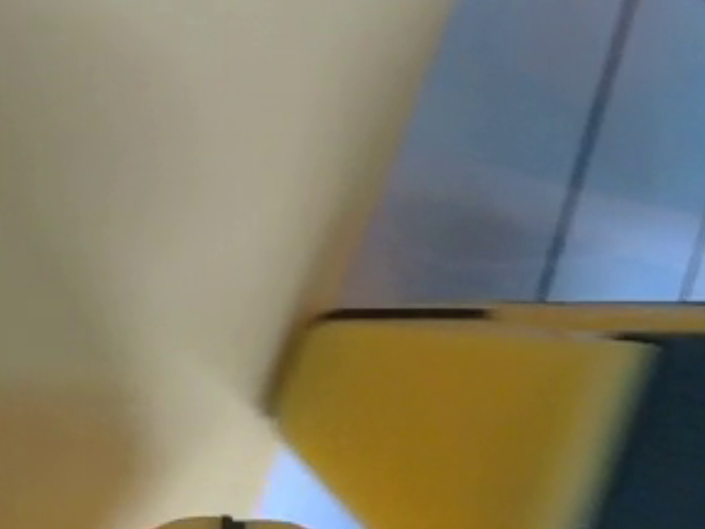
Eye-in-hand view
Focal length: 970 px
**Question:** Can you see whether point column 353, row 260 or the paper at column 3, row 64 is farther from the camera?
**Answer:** point column 353, row 260

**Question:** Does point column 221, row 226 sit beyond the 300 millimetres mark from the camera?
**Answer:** no

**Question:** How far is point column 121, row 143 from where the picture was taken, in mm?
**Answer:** 97 millimetres

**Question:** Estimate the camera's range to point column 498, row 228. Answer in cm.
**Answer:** 17.7 centimetres

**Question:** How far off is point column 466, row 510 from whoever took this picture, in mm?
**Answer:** 98 millimetres

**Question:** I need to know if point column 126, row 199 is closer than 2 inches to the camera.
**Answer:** no

